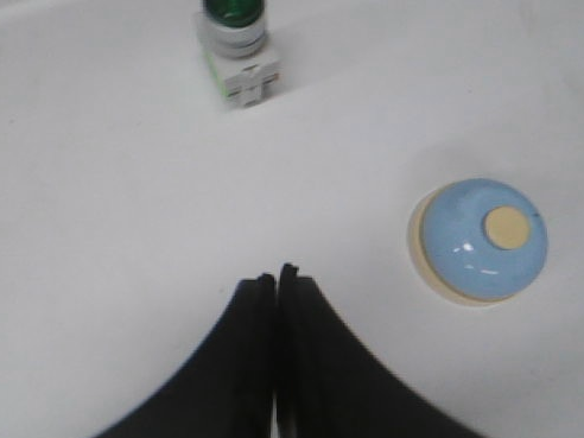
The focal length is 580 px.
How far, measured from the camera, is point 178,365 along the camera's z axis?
0.278 metres

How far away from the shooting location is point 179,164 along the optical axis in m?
0.305

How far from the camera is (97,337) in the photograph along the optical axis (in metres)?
0.278

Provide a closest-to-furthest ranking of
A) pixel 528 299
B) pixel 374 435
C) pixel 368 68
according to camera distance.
pixel 374 435, pixel 528 299, pixel 368 68

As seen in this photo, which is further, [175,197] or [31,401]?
[175,197]

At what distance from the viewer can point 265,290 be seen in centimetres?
11.5

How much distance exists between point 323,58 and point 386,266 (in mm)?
117

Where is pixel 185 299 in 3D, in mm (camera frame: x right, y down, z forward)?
(-52, 39, 287)

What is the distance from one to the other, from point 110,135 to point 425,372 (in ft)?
0.648

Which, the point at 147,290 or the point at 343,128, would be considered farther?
the point at 343,128

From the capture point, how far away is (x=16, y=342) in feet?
0.896

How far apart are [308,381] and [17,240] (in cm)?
24.6

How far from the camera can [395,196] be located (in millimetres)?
303

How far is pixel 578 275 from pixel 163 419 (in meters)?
0.281

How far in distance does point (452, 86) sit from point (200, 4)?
0.490 ft

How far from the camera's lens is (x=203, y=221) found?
29.9 centimetres

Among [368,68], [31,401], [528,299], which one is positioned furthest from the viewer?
[368,68]

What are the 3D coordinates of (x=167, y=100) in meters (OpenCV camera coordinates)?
(-0.068, -0.065, 0.312)

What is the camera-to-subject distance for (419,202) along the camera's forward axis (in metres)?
0.303

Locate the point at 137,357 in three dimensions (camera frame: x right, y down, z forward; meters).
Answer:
(-0.073, 0.065, 0.277)

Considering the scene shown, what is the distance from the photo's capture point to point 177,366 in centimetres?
27.8

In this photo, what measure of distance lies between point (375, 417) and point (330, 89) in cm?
26.1

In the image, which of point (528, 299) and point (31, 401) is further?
point (528, 299)
